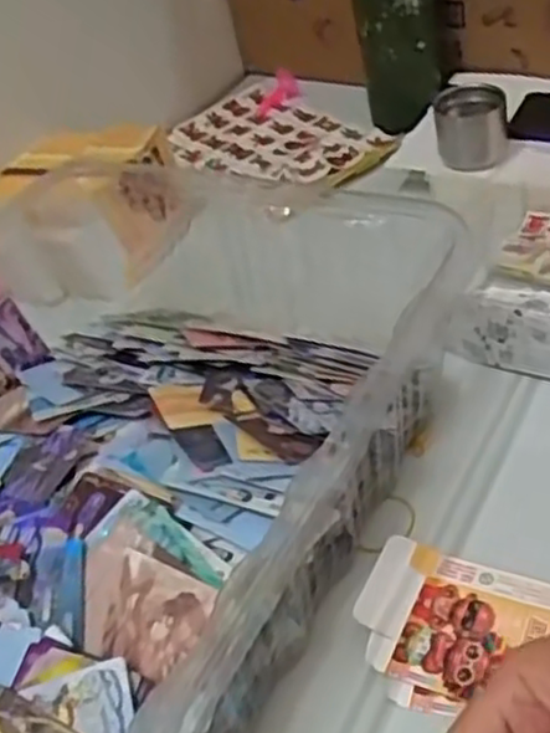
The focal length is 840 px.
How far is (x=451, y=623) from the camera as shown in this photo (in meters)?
0.45

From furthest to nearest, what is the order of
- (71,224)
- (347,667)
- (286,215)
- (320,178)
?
1. (320,178)
2. (71,224)
3. (286,215)
4. (347,667)

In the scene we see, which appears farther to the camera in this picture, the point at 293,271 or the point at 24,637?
the point at 293,271

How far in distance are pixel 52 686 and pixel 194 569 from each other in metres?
0.08

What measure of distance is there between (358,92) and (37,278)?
1.531 feet

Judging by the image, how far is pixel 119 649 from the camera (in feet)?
1.35

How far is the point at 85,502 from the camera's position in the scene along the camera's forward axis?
1.549 ft

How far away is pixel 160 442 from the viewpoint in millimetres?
501

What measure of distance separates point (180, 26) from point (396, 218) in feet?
2.10

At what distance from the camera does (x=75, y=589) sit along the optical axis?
0.44m

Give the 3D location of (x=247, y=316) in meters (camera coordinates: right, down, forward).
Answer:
(-0.018, -0.036, 0.675)

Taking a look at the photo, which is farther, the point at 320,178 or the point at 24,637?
the point at 320,178

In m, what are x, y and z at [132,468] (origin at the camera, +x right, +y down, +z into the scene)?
(-0.079, 0.060, 0.497)

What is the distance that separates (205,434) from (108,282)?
32.5 centimetres

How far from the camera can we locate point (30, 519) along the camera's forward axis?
18.56 inches

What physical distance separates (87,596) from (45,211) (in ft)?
1.43

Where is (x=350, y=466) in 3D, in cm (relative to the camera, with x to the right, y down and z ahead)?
(4.3, 5.7, 46.7)

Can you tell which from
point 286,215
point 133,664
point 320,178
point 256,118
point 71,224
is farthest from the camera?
point 256,118

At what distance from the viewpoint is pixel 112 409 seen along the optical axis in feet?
1.85

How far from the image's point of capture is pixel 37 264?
0.79 metres

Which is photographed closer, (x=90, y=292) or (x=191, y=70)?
(x=90, y=292)

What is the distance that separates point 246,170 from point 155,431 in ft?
1.57

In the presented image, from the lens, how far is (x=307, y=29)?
103.9 centimetres
